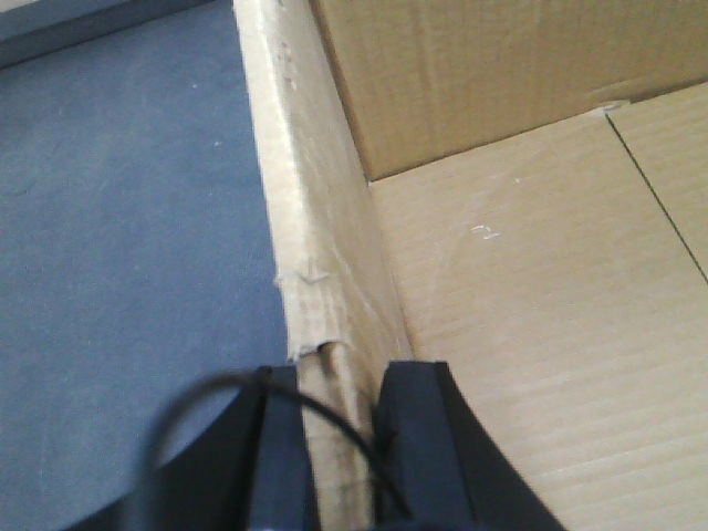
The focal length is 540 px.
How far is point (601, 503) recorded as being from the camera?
0.786ft

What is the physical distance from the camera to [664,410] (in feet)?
0.83

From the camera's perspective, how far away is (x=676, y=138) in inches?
12.30

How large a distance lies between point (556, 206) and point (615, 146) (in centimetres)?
5.2

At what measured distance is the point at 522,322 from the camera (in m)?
0.28

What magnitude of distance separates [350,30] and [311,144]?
137 millimetres

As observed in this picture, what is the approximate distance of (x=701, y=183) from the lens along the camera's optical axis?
0.981 feet

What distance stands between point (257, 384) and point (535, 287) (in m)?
0.23

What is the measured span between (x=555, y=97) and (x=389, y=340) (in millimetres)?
212

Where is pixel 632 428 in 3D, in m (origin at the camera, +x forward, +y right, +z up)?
(0.251, 0.133, -0.085)

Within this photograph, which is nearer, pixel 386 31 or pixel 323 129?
pixel 323 129

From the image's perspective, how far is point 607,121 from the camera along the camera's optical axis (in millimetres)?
331

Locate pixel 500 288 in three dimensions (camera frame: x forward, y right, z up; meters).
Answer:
(0.295, 0.086, -0.025)

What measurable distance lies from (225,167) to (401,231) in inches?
14.17

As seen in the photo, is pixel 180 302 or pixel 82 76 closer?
pixel 180 302

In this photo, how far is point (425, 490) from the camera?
72mm

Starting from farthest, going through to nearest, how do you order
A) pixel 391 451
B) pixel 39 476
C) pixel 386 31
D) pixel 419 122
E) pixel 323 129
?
pixel 39 476, pixel 419 122, pixel 386 31, pixel 323 129, pixel 391 451

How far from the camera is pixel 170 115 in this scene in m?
0.72

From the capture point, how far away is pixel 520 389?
0.27 meters

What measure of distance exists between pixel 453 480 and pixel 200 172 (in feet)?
1.99

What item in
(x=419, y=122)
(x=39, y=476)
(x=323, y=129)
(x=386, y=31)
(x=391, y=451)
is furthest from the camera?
(x=39, y=476)

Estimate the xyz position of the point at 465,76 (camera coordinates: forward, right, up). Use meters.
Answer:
(0.291, 0.066, 0.088)
